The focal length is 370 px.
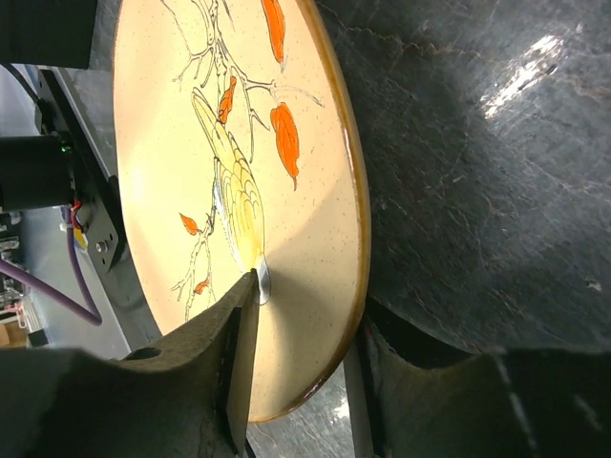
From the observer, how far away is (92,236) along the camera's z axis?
33.8 cm

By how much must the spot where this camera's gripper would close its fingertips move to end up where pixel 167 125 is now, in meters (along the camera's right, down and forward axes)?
(-0.070, -0.076, 0.048)

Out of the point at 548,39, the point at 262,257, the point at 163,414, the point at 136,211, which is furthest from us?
the point at 136,211

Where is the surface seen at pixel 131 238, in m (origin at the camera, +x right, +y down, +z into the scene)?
(-0.114, 0.005, 0.245)

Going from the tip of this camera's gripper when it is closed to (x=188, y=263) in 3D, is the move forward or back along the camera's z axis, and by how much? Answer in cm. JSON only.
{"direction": "forward", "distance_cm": 5.7}

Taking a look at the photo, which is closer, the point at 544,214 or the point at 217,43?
the point at 544,214

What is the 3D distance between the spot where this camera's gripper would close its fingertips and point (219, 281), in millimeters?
55

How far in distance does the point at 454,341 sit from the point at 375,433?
60mm

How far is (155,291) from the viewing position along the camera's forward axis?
0.233 metres

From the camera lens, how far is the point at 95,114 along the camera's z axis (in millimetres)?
302

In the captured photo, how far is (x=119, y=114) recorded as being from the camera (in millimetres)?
226

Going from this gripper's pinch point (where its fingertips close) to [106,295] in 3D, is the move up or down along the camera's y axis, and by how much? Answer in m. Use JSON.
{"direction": "down", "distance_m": 0.043}

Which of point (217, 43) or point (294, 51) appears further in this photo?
point (217, 43)

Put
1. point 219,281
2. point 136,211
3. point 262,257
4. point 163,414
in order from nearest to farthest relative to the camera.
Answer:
1. point 163,414
2. point 262,257
3. point 219,281
4. point 136,211

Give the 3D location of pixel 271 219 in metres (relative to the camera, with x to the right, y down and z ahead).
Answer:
(-0.012, -0.004, 0.138)

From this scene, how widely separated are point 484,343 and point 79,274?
1.314ft

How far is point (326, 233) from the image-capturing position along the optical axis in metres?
0.113

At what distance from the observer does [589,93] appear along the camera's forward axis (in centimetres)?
8.8

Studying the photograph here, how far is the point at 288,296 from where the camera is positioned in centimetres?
13.5

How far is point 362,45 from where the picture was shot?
12.6cm

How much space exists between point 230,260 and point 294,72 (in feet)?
0.305

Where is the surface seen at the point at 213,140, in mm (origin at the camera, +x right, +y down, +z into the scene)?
(-41, -40, 168)

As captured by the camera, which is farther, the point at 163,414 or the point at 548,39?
the point at 548,39

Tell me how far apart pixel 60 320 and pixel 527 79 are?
25.29 inches

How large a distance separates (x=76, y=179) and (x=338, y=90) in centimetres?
30.2

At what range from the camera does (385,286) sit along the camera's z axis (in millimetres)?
140

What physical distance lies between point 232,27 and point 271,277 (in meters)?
0.094
